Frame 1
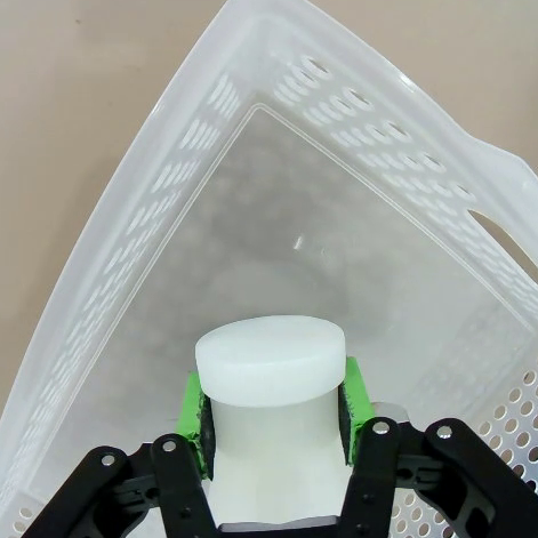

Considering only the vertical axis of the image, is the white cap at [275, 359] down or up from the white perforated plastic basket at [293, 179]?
Down.
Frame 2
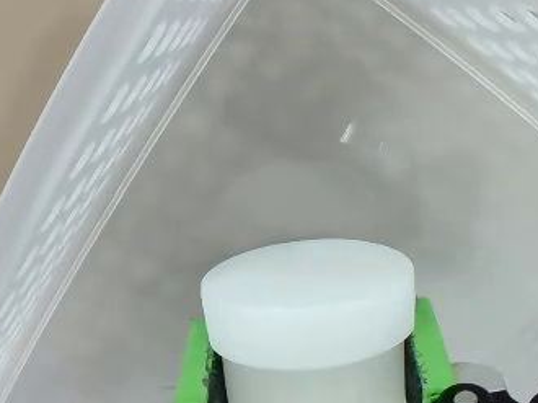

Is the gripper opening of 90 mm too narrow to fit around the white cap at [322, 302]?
No.
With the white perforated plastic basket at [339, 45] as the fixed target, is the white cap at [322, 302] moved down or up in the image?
Up.
